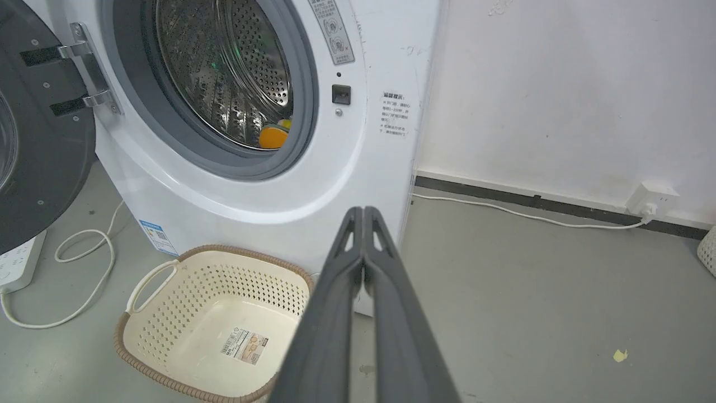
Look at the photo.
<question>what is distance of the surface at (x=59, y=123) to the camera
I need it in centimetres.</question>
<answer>39.8 centimetres</answer>
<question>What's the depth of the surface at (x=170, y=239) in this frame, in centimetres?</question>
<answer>64.0 centimetres</answer>
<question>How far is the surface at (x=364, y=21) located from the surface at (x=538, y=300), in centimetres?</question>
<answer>71.9 centimetres</answer>
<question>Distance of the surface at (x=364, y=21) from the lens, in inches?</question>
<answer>10.1 inches</answer>
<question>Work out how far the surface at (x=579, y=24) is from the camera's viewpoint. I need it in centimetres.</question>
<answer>59.8 centimetres</answer>
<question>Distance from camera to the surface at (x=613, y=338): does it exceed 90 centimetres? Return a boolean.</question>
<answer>False</answer>
